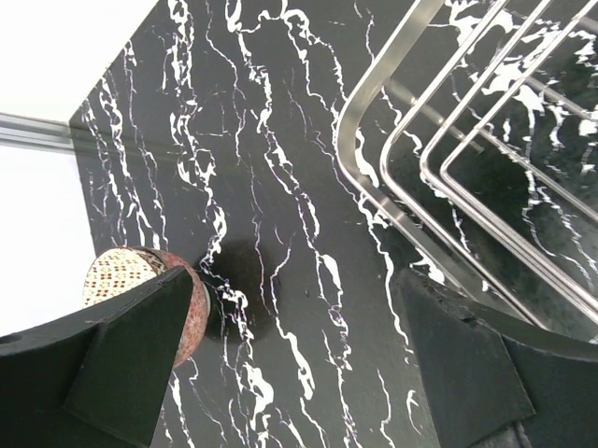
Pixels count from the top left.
Operator: Which way should the dish rack at column 439, row 140 slide to get closer to the centre of the photo, right or left? Format: JSON
Robot: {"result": "left"}
Operator: If the dish rack at column 439, row 140 swapped spots with whatever lies at the centre of the frame, would the centre item head right or left? Format: JSON
Robot: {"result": "right"}
